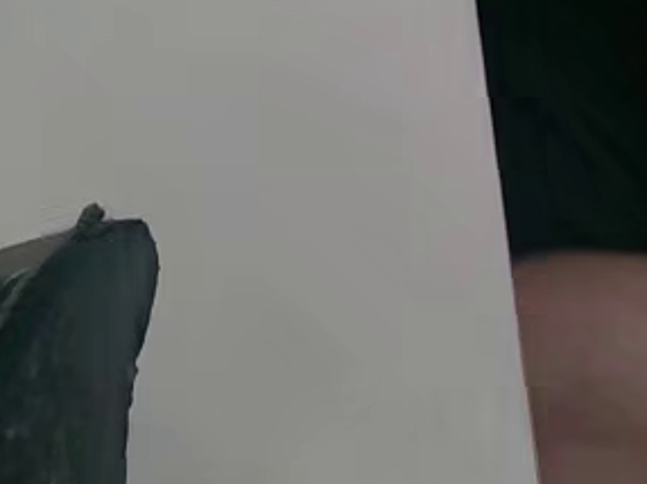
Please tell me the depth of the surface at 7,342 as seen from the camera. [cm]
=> 6.8
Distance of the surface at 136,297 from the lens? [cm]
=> 10.1
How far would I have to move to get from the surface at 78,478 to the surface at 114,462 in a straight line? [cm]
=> 1.1
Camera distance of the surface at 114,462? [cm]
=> 9.0
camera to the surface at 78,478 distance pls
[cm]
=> 7.9
